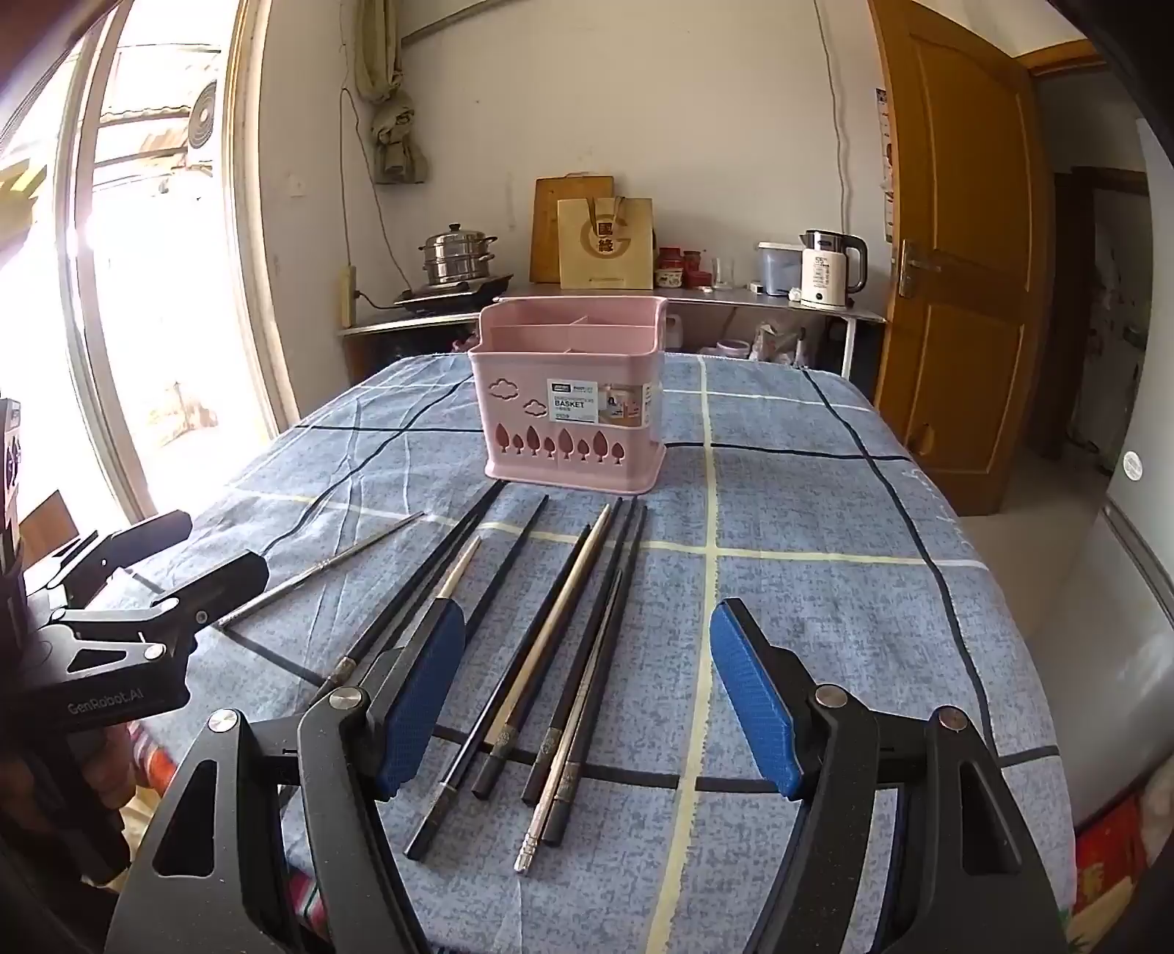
If you faced the camera, which of your ears, right or left, would be farther from the kettle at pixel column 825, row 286?
(A) left (B) right
B
Suppose the kettle gets flicked horizontally so it leaves the picture as soon as possible. Does it go right or left?
(A) left (B) right
B
